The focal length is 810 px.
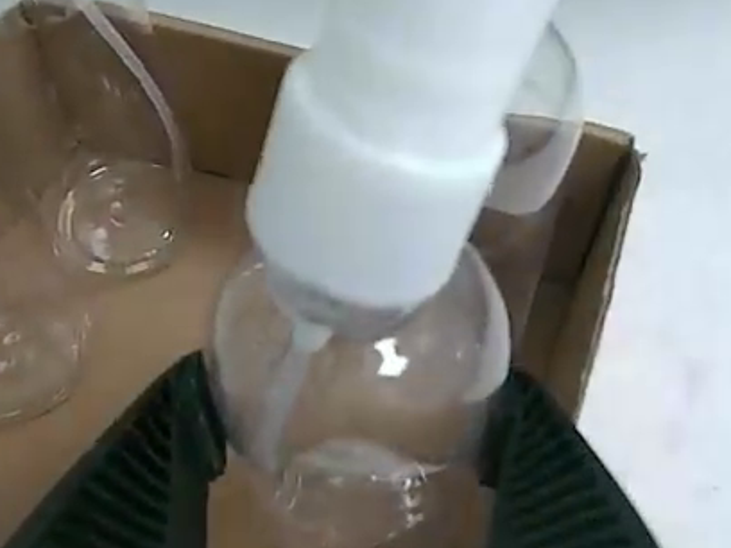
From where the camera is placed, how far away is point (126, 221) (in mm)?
218

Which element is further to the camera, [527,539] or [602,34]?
[602,34]

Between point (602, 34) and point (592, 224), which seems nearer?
point (592, 224)

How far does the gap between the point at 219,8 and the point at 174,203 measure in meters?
0.10

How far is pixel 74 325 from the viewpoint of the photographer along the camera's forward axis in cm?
20.5

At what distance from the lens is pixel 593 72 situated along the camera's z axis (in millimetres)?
263

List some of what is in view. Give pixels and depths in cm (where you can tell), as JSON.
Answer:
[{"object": "capped bottle", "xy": [364, 355]}, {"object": "cardboard box", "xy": [606, 228], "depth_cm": 17.2}]

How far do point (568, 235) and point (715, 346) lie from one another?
0.05 meters

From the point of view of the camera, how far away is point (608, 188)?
175 mm

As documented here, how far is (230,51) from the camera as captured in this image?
0.20 meters

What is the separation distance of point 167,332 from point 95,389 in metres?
0.02

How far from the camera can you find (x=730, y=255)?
0.22 meters

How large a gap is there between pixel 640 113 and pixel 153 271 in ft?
0.51

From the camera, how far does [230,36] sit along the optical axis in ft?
0.64

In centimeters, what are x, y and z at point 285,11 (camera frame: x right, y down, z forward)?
(-2.8, -9.2, 28.6)

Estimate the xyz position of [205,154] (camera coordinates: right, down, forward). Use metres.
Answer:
(-0.045, -0.033, 0.228)

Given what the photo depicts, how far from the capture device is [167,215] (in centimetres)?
22.0

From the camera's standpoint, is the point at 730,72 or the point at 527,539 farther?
the point at 730,72
